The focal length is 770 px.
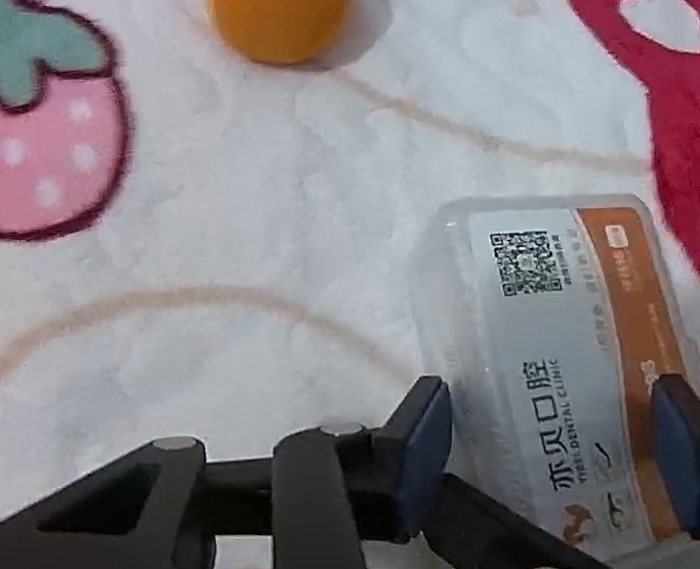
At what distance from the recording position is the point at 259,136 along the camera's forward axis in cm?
19.9

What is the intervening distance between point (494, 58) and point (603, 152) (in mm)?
44

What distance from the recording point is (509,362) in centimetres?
15.2

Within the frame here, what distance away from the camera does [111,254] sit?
17.9 centimetres

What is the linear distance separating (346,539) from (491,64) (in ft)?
0.59

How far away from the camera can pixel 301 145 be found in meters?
0.20

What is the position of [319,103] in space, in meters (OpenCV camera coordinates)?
(-0.009, -0.049, 0.206)

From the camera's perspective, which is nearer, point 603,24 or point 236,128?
point 236,128

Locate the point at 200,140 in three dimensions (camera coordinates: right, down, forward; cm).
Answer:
(-4.0, -3.6, 19.4)

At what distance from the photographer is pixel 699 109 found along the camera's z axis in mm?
232

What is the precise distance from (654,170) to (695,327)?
52 mm

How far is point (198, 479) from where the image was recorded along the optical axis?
91mm

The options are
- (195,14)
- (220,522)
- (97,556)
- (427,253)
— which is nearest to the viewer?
(97,556)

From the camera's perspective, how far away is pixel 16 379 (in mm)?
164

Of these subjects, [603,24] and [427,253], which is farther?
[603,24]

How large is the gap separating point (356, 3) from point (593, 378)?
0.438ft

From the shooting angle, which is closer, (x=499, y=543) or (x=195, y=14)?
(x=499, y=543)

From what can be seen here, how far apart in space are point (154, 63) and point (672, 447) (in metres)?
0.16

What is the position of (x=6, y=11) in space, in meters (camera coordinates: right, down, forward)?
(-0.103, -0.073, 0.194)

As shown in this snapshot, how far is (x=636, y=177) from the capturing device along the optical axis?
21.8 centimetres

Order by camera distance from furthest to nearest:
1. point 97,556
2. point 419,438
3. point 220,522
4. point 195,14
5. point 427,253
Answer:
point 195,14 → point 427,253 → point 419,438 → point 220,522 → point 97,556

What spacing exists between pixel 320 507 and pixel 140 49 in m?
0.16

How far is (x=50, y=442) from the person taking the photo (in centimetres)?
16.0
